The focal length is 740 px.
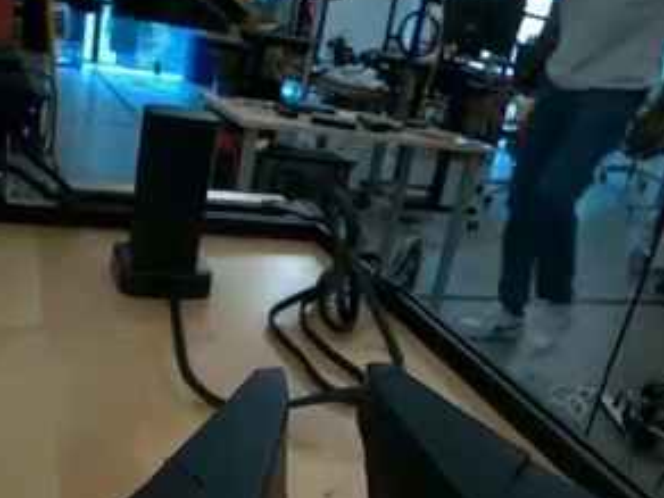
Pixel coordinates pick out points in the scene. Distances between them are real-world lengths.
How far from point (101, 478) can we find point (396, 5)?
548.2 cm

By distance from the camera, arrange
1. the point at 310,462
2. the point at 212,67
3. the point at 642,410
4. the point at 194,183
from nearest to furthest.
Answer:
1. the point at 310,462
2. the point at 194,183
3. the point at 642,410
4. the point at 212,67

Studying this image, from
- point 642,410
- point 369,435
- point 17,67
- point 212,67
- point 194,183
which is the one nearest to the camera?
point 369,435

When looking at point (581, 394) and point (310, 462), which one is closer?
point (310, 462)

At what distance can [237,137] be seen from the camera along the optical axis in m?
3.016

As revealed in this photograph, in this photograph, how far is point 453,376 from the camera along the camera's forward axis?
22.62 inches

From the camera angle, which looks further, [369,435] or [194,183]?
[194,183]

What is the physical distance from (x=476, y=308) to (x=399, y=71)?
5.114ft

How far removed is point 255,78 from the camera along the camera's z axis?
15.501 ft

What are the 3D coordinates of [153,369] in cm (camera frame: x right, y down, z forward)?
(-11.9, 8.0, 48.0)

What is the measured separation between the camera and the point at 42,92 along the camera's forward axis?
2.239 ft

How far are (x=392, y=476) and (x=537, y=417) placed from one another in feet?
1.492

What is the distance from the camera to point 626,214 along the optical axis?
5.564 meters

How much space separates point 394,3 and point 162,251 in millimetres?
5185

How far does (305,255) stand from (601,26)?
90.94 inches

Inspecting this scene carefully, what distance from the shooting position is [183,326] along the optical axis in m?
0.551

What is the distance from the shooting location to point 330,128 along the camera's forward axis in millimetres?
2831

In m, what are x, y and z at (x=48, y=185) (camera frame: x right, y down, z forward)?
(-0.295, -0.066, 0.742)

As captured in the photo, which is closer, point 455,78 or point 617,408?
point 617,408

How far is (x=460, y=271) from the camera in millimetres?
3920

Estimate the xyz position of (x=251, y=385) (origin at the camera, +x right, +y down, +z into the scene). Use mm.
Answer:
(-11, 18, 95)

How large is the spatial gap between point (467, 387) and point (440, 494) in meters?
0.506

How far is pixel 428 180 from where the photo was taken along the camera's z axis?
15.070 ft
